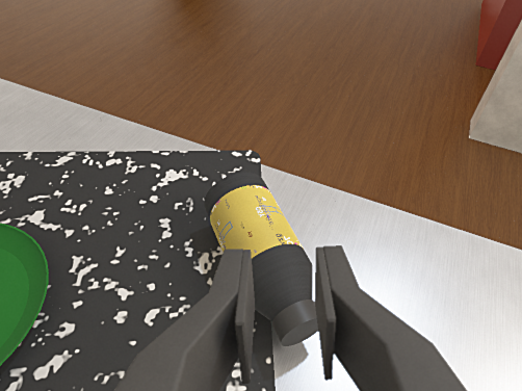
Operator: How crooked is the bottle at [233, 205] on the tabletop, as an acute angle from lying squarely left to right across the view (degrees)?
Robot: 67
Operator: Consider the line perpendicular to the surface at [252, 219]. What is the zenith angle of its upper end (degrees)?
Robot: 9
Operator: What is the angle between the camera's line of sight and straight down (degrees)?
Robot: 42
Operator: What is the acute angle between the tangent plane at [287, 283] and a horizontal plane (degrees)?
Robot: 28
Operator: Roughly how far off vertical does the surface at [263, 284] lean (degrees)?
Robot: 43
